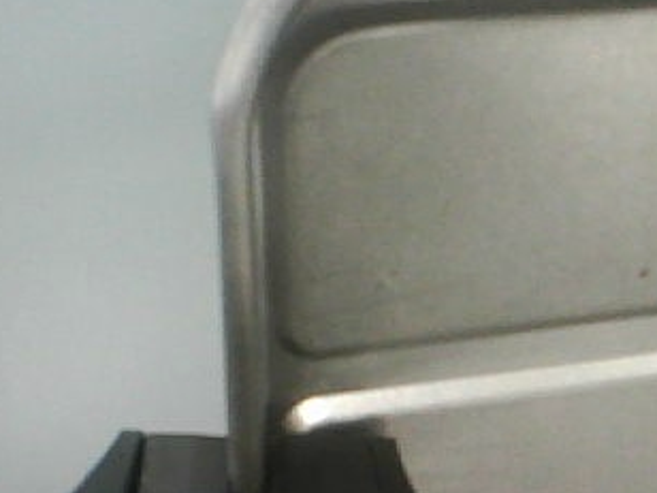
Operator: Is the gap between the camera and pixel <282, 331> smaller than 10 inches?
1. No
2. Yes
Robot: 2
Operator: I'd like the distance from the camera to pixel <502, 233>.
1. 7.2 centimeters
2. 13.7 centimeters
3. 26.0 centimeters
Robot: 2
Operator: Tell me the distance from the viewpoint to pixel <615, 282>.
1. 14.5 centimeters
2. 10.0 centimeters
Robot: 1
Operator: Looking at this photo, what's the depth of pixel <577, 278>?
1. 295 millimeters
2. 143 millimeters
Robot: 2
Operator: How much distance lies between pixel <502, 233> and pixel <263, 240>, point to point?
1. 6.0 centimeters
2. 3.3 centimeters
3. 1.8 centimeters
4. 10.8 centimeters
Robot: 2
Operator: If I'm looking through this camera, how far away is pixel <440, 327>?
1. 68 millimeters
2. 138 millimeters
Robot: 2
